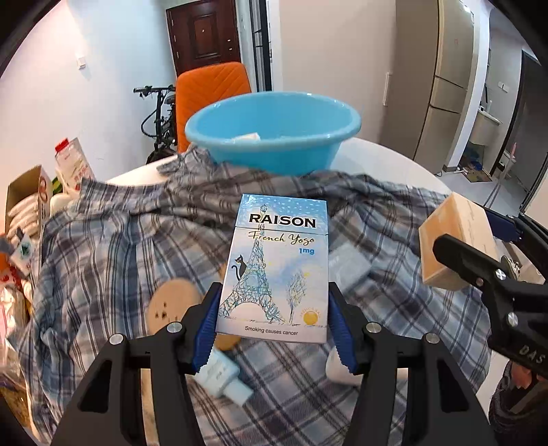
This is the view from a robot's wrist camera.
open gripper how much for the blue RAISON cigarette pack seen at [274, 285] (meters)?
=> Somewhere near 0.054m.
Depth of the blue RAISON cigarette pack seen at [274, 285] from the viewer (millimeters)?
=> The camera is 106mm from the blue RAISON cigarette pack seen at [274, 285].
